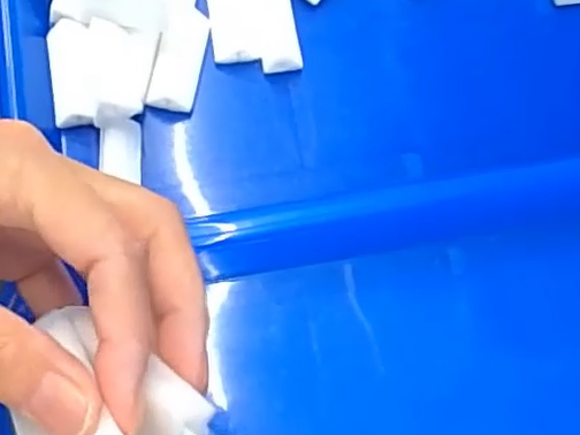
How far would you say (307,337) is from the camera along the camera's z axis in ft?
0.952

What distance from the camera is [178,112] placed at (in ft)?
0.995

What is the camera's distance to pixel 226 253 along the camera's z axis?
27.1 centimetres

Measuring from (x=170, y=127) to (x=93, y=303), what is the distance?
0.143m

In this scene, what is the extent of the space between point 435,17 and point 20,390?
0.829ft

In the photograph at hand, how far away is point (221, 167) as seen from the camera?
0.301 m

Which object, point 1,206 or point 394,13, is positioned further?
point 394,13

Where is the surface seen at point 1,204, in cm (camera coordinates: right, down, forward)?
(-7.5, -0.3, 17.7)

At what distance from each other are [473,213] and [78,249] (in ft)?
0.557

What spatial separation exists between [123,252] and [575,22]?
0.258 metres

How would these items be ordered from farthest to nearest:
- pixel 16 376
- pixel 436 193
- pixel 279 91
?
pixel 279 91, pixel 436 193, pixel 16 376

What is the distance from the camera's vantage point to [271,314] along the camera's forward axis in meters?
0.288

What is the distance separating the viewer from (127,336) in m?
0.177

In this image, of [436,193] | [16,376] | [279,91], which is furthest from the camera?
[279,91]

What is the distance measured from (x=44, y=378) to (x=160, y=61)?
0.537ft

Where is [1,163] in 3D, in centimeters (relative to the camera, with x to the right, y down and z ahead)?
(-7.6, -1.4, 17.7)

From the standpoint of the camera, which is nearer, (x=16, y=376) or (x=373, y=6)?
(x=16, y=376)

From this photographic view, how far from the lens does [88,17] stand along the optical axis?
0.298 m

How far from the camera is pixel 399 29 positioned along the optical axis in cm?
33.0

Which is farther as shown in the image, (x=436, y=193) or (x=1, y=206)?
(x=436, y=193)

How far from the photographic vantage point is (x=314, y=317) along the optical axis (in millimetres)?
291

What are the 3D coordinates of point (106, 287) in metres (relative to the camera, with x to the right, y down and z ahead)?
(-0.047, 0.018, 0.176)
